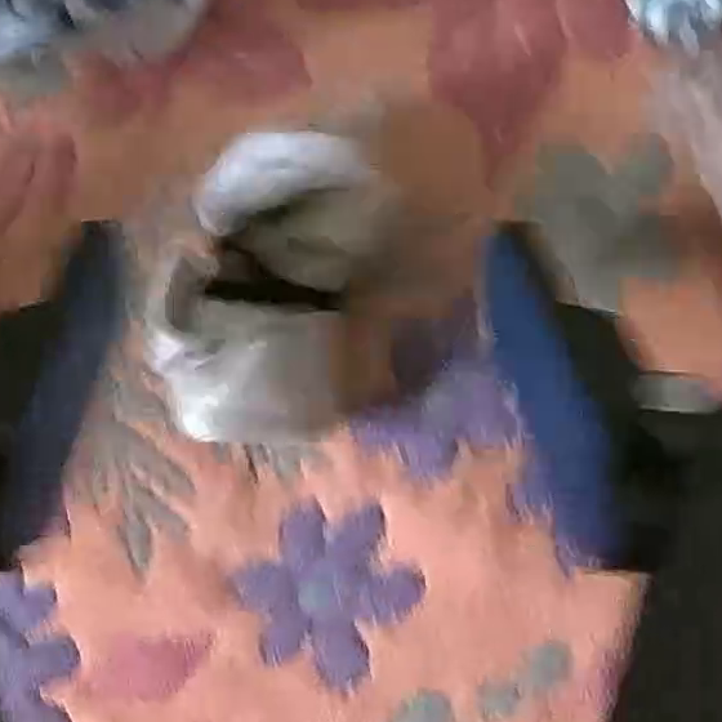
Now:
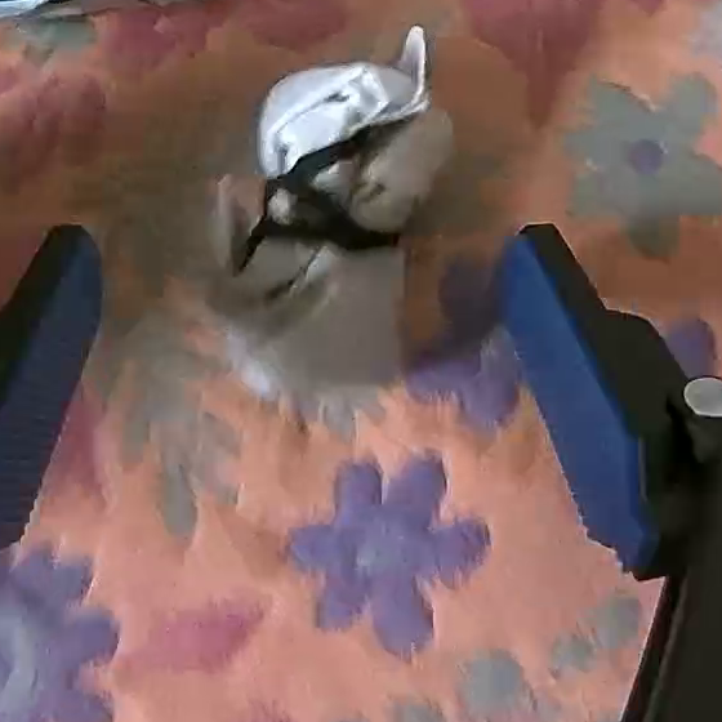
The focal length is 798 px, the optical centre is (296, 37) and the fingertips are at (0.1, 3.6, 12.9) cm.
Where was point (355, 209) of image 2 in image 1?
[304, 269]
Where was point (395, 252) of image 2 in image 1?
[341, 311]
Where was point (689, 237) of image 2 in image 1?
[635, 298]
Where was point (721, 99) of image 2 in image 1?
[674, 165]
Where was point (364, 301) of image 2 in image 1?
[310, 356]
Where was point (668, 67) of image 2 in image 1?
[624, 130]
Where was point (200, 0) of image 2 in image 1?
[165, 56]
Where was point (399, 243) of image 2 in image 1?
[345, 303]
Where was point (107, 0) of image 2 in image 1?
[80, 52]
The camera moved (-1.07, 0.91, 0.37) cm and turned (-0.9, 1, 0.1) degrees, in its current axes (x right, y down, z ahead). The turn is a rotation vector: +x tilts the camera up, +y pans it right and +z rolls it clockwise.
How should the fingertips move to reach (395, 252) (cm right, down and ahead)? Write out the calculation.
Same point in image 1: (341, 311)
Lens distortion: small
Without the rotation = (341, 311) rotated by (0.9, -1, -0.1) degrees = (327, 297)
Parallax in x = 327 - 395 = -68 px
Pixels from centre = 327 - 296 = 31 px
Depth = (focal length * move right - pixels from centre * move ahead) / parallax = (798 * (-1.07) - 31 * 0.37) / (-68) = (-853.86 - 11.47) / (-68) = -865.33 / (-68) = 12.7 cm
Right of the camera = (x - centre x) * depth / focal length = (395 - 296) * 12.7 / 798 = 1.6 cm
Down from the camera = (y - centre y) * depth / focal length = (252 - 37) * 12.7 / 798 = 3.4 cm
From the fingertips = (right, down, depth) - fingertips = (1.6, 3.4, 12.7) - (0.1, 3.6, 12.9) = (1.5, -0.2, -0.2) cm
Would the fingertips close on that exact spot? yes
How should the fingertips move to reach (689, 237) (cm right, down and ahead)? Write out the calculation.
Same point in image 1: (635, 298)
Lens distortion: too large to triangulate
Estimated depth: about 12.1 cm
Right of the camera: about 6.7 cm
Down from the camera: about 3.4 cm
From the fingertips = (right, down, depth) - fingertips = (6.7, 3.4, 12.1) - (0.1, 3.6, 12.9) = (6.6, -0.2, -0.8) cm
Would the fingertips close on that exact spot? no
